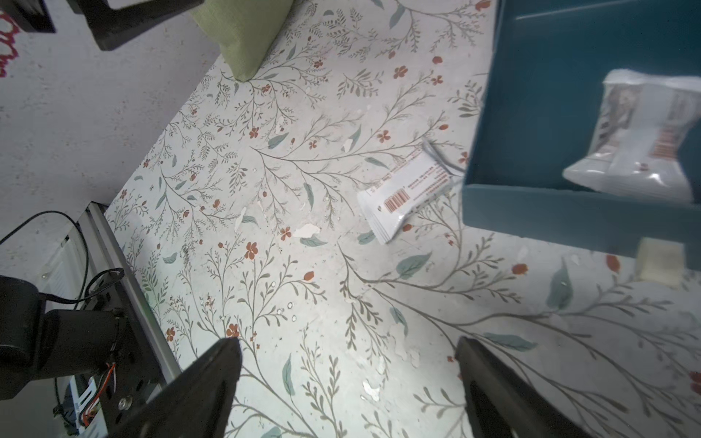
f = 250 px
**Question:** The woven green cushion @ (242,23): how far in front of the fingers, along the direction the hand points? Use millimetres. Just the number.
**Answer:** 363

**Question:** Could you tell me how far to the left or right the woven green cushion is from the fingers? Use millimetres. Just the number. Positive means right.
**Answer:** -154

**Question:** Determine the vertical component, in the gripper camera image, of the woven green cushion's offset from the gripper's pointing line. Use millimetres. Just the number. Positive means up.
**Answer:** +160

